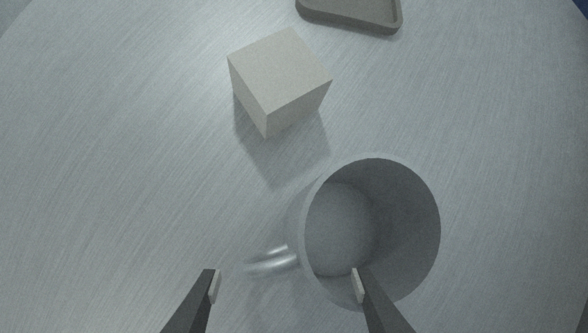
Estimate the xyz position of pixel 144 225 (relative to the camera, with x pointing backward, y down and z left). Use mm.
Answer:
(-192, 47, 120)

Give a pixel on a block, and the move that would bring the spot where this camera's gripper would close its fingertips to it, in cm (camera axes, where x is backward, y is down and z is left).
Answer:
(278, 80), offset (-4.5, -10.9, 0.6)

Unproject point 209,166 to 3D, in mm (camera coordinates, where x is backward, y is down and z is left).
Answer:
(-208, 0, 67)

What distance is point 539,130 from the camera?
26.8 centimetres

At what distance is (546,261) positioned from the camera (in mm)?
231

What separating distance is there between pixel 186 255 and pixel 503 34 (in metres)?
0.498

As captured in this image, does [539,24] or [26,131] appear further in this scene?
[539,24]

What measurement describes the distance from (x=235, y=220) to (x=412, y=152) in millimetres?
165

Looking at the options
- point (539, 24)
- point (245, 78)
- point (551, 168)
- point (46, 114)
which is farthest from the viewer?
point (539, 24)

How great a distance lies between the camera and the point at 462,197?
23.0 centimetres

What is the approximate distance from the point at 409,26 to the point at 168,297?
1.183 ft

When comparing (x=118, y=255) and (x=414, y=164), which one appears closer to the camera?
(x=118, y=255)

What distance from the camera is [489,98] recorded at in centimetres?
26.1

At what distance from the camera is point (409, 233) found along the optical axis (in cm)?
16.0

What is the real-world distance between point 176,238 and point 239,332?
90 millimetres

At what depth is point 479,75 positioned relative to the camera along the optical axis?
26.6 centimetres

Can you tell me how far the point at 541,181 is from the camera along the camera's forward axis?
251mm

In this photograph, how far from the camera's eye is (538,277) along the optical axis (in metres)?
0.225
